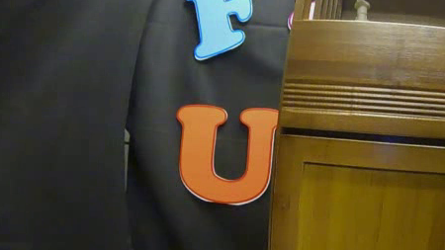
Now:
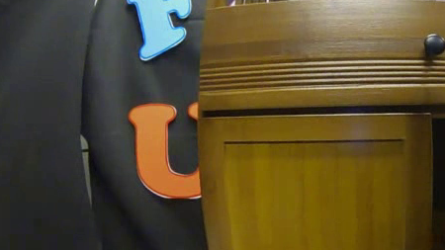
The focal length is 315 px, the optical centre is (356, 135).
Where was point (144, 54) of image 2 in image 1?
[200, 54]
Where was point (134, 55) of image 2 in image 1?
[189, 53]
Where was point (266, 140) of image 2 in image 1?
[349, 165]
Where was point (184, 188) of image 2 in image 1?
[227, 193]
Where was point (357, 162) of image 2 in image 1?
[436, 194]
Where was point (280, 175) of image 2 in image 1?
[358, 201]
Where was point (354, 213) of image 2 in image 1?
[425, 243]
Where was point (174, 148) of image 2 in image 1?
[221, 152]
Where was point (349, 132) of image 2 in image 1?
[433, 164]
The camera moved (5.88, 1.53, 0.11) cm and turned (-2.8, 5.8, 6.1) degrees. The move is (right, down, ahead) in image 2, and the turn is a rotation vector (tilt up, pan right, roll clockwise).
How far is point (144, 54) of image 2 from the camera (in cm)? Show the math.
Same point in image 1: (200, 54)
Lens distortion: too large to triangulate
Depth: about 72.9 cm
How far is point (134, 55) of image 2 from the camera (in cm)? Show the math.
Same point in image 1: (189, 53)
Lens distortion: too large to triangulate
Depth: about 72.1 cm
